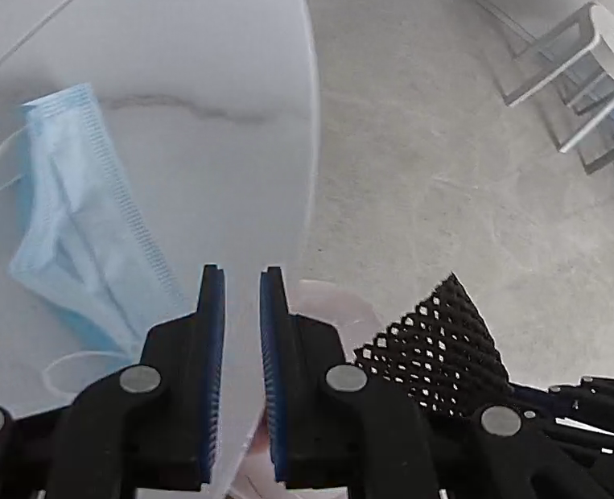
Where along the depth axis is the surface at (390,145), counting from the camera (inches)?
I'd say 51.4 in.
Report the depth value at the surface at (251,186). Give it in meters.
I'd say 0.280 m.
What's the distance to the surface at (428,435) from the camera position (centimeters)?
Around 7.1 cm.
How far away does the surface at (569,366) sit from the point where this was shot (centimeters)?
It's 134.5 cm away.
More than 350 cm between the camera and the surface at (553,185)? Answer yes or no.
no
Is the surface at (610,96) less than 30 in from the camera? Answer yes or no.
no
